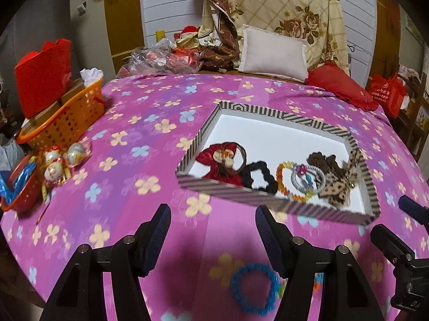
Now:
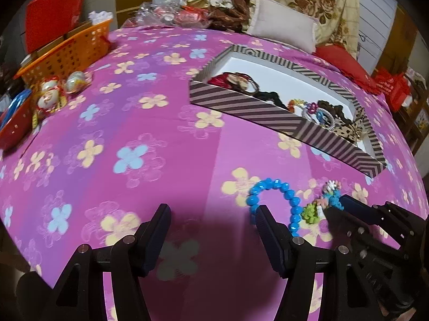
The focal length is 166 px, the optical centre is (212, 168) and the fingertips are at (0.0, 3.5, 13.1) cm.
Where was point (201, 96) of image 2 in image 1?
[189, 183]
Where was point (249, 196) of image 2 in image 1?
[232, 280]
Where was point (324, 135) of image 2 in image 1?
[309, 208]
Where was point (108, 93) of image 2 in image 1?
[107, 171]
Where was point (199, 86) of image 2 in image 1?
[185, 176]
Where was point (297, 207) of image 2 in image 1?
[276, 284]
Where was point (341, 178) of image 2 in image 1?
[329, 241]
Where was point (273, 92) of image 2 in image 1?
[260, 161]
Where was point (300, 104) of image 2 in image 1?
[289, 166]
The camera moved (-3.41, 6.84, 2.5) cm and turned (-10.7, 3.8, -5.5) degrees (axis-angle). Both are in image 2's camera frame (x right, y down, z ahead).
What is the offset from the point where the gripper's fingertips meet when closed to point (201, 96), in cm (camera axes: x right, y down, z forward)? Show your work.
Same point in image 1: (189, 183)
Lens distortion: too large to triangulate
Depth ≈ 20.2 cm
Right of the camera ≈ -1.4 cm
Down from the camera ≈ -9.4 cm
From the fingertips = (right, down, depth) − fingertips = (-1.4, -9.4, 20.2) − (0.0, 3.5, 13.1) = (-1.4, -12.9, 7.1) cm
Between the fingers? no
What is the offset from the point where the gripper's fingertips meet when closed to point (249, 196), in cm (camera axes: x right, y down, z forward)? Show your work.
Same point in image 1: (232, 280)
Lens distortion: too large to triangulate
Depth ≈ 15.0 cm
Right of the camera ≈ 3.5 cm
Down from the camera ≈ 2.6 cm
From the fingertips = (right, down, depth) − fingertips = (3.5, 2.6, 15.0) − (0.0, 3.5, 13.1) = (3.5, -0.9, 1.9) cm
Between the fingers? no
